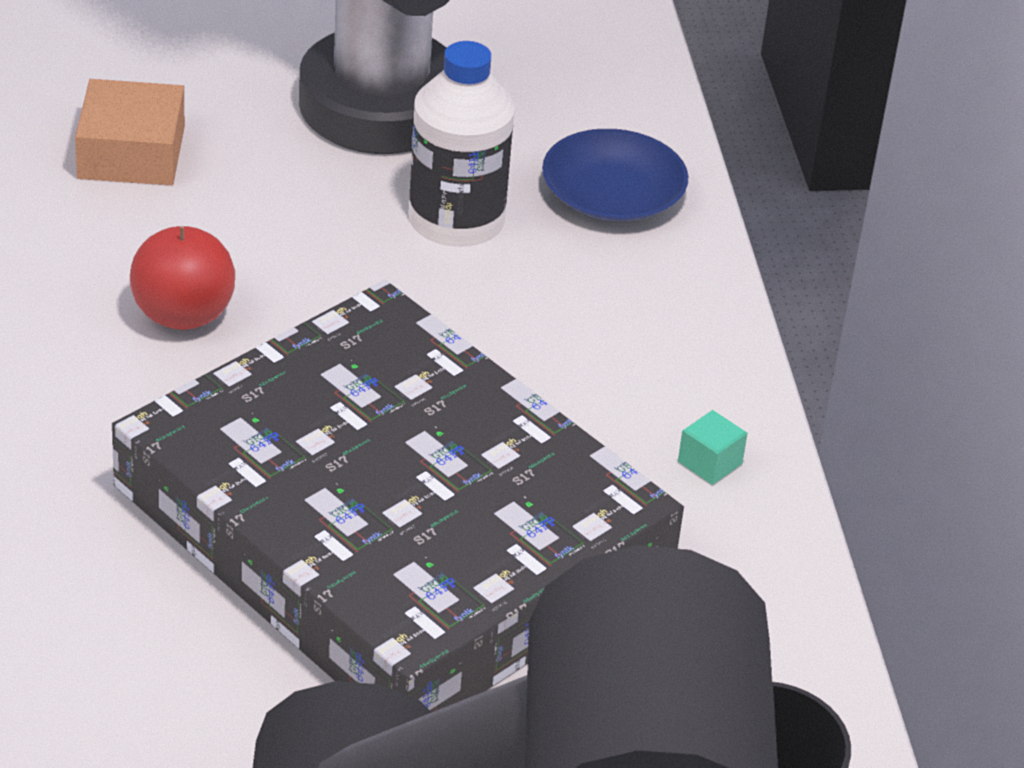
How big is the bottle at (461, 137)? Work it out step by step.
Real size ≈ 14.0 cm
Edges: (453, 245), (469, 41)
Size in the image = √((469 − 453)² + (245 − 41)²) = 205 px
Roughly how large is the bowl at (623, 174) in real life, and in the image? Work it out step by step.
Real size ≈ 9.8 cm
Edges: (543, 174), (687, 174)
Size in the image = 687 − 543 = 144 px
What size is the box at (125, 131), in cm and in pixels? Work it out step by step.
Real size ≈ 7.0 cm
Edges: (77, 128), (182, 135)
Size in the image = √((182 − 77)² + (135 − 128)²) = 105 px
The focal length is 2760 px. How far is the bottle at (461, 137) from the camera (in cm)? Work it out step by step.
Depth = focal length × real size / size in the image = 2760 × 14.0 / 205 = 188.5 cm
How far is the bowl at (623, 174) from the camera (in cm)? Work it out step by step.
Depth = focal length × real size / size in the image = 2760 × 9.8 / 144 = 187.8 cm
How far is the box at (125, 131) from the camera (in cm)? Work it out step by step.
Depth = focal length × real size / size in the image = 2760 × 7.0 / 105 = 184.0 cm
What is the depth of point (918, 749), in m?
2.430
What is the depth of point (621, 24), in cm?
203.6
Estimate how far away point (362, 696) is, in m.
1.387
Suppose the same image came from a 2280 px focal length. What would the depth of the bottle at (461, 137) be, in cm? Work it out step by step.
Depth = focal length × real size / size in the image = 2280 × 14.0 / 205 = 155.7 cm
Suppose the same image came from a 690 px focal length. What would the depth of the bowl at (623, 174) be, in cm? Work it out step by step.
Depth = focal length × real size / size in the image = 690 × 9.8 / 144 = 47.0 cm
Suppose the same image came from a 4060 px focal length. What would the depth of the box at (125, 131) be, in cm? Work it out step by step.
Depth = focal length × real size / size in the image = 4060 × 7.0 / 105 = 270.7 cm
